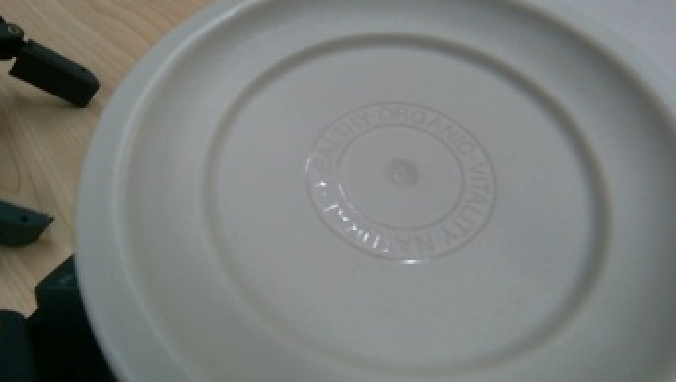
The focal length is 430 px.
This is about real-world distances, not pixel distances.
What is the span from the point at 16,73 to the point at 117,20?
104 mm

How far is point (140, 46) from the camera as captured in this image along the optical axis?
29.7 cm

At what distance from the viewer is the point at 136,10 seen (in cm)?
32.5

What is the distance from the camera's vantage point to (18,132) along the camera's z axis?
244 millimetres

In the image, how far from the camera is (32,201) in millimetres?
216

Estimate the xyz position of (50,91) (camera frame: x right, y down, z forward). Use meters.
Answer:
(-0.167, -0.058, 0.244)

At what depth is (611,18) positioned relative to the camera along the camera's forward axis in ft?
0.65

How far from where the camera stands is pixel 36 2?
328 millimetres

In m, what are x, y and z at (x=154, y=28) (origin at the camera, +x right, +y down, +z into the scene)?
(-0.135, -0.119, 0.310)

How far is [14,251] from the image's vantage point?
197mm

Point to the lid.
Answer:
[408, 197]

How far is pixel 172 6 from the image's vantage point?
0.33 metres
